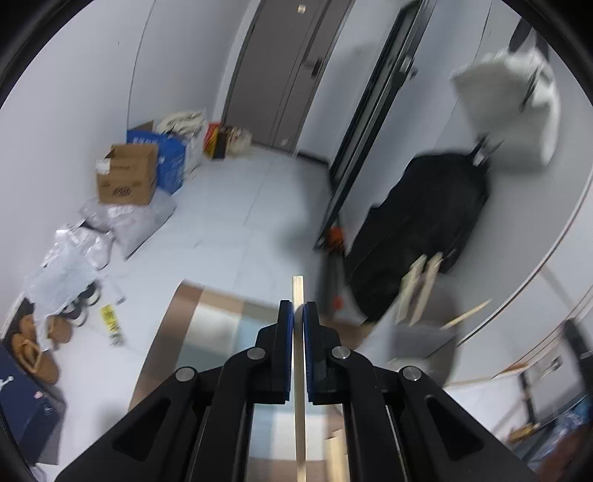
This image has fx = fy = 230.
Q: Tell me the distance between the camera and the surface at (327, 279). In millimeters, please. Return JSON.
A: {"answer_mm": 1002}
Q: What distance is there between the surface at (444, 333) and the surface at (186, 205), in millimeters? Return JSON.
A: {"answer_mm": 1206}
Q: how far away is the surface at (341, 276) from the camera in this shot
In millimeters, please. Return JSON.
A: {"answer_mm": 1018}
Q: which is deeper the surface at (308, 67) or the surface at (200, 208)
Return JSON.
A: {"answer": "surface at (308, 67)"}
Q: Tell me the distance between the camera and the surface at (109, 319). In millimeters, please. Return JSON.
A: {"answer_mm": 533}
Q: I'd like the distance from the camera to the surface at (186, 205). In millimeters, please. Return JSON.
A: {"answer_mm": 1091}
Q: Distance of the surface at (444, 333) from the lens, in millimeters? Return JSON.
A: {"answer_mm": 205}
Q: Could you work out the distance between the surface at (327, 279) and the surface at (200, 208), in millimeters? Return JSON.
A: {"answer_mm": 739}
